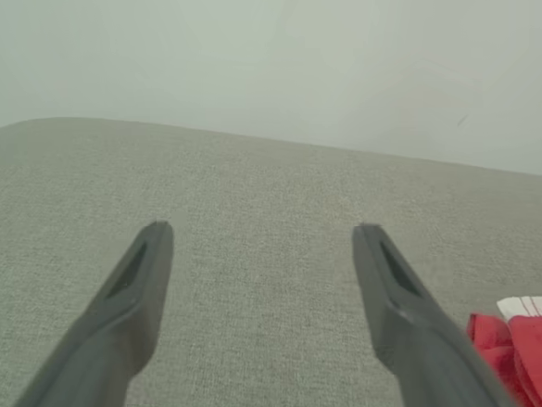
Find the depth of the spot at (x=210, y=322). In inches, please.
10 inches, roughly.
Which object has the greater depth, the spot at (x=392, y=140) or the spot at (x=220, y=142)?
I'd go with the spot at (x=392, y=140).
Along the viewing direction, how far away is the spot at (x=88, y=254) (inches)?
It's about 11 inches away.
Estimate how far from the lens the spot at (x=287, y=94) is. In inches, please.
26 inches, roughly.
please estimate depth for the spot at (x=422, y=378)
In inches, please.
Approximately 3 inches.
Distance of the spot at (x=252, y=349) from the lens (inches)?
Looks like 9 inches.
